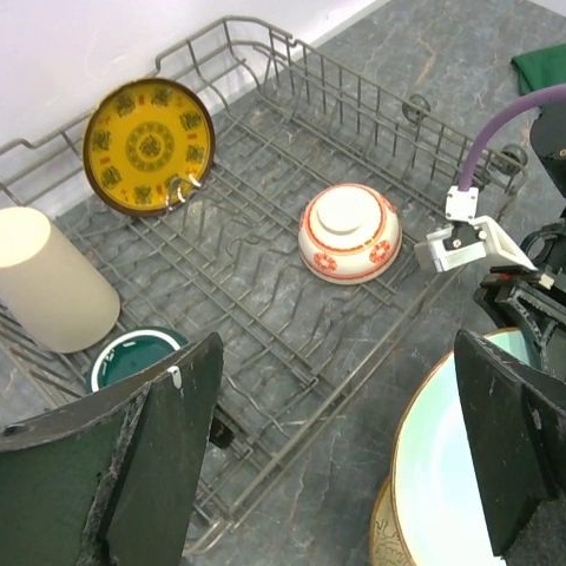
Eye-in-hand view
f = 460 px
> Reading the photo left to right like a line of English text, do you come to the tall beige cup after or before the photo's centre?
before
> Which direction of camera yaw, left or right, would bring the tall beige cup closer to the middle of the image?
left
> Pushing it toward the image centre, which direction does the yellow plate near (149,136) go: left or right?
right
